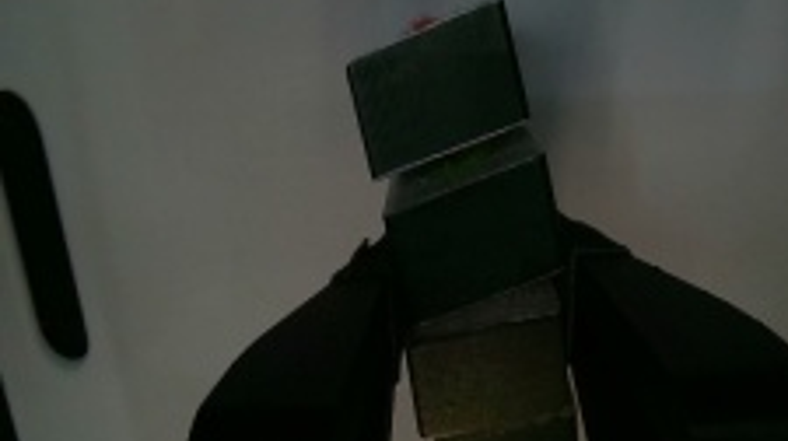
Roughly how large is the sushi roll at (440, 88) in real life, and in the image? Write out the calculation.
Physical size ≈ 3.4 cm
Edges: (358, 120), (515, 60)
Apparent size = √((515 - 358)² + (120 - 60)²) = 168 px
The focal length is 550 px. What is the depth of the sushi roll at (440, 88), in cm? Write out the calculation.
Distance = focal length × physical size / apparent size = 550 × 3.4 / 168 = 11.1 cm
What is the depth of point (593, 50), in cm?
16.4
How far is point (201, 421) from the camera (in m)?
0.072
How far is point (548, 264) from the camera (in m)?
0.114
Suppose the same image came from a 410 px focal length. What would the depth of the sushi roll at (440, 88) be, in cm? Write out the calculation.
Distance = focal length × physical size / apparent size = 410 × 3.4 / 168 = 8.3 cm
